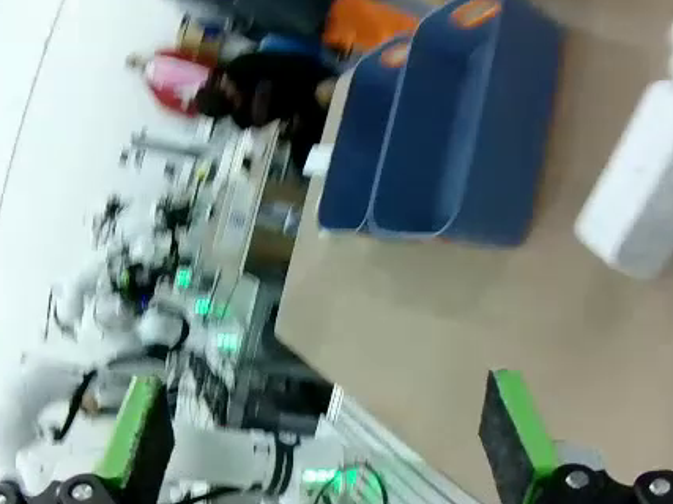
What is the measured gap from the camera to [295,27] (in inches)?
77.65

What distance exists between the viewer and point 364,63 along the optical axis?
2.829 ft

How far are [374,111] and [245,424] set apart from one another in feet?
5.57

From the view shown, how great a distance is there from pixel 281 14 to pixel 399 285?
147.9cm

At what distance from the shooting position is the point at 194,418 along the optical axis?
8.225ft

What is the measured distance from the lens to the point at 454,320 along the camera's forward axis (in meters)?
0.64

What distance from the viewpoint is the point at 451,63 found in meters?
0.70

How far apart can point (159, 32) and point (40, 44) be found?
1.17 metres

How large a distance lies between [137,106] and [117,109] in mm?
199

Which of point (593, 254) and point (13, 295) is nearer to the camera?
point (593, 254)

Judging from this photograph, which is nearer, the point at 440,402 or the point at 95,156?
the point at 440,402

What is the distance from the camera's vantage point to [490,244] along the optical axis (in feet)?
1.85

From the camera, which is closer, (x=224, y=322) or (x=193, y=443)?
(x=193, y=443)

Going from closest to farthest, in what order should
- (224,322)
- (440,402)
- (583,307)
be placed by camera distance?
(583,307) < (440,402) < (224,322)

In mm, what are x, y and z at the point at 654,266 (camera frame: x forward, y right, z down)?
(383, 239, 13)

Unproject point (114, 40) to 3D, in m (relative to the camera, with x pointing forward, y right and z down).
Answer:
(4.822, -2.079, -1.988)

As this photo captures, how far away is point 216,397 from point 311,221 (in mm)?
1285

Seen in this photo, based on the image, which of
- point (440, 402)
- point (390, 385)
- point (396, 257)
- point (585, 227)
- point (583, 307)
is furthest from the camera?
point (396, 257)

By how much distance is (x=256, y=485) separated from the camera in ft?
3.44

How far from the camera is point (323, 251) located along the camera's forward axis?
1.10m

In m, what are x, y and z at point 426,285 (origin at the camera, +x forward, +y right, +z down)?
(0.722, 0.115, 0.043)

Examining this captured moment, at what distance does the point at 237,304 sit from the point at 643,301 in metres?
2.05

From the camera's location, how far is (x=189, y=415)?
102.62 inches
